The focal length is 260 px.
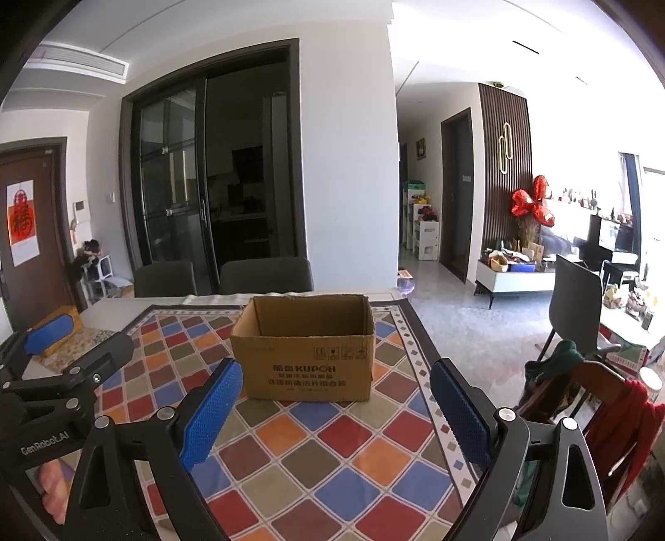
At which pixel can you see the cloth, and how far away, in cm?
[333, 458], 32.1 cm

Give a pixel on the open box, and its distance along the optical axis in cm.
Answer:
[306, 353], 38.4 cm

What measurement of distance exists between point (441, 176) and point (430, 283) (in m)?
1.594

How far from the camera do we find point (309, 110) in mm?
1286

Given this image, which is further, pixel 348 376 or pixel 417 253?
pixel 417 253

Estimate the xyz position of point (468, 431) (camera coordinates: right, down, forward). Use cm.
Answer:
(4.8, 5.2, 7.3)

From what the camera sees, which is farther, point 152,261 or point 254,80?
point 152,261

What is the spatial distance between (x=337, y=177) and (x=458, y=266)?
7.858ft

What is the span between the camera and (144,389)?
425mm

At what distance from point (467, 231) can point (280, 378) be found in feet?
10.501

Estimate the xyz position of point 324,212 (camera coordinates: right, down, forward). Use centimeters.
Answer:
(-7.1, -46.1, 153.5)

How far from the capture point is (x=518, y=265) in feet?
6.503

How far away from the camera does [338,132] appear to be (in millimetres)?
1349

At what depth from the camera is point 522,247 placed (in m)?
2.188

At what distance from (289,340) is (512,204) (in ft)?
9.048

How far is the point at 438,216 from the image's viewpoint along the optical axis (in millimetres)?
3482

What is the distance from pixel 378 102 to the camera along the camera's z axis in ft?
4.164

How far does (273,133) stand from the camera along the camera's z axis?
4.962 ft

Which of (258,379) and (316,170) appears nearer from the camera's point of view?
(258,379)
